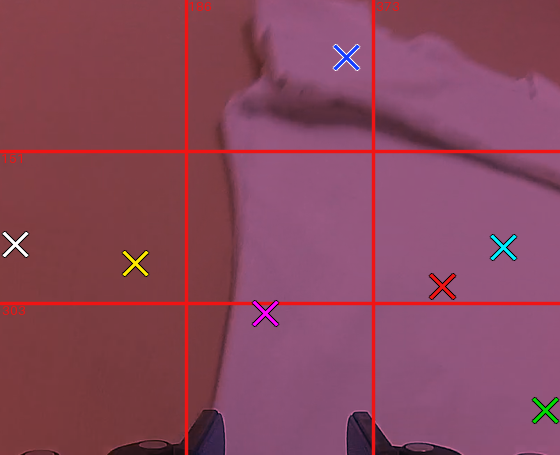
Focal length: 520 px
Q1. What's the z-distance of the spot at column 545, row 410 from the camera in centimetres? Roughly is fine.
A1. 23 centimeters.

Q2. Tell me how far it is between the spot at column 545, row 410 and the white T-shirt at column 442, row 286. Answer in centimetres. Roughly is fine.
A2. 9 centimeters.

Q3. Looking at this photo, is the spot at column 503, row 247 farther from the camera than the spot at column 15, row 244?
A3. Yes.

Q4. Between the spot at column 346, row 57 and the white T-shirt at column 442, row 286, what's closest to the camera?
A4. The white T-shirt at column 442, row 286.

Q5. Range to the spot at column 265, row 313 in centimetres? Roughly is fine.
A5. 23 centimeters.

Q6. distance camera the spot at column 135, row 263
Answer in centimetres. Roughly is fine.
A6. 24 centimeters.

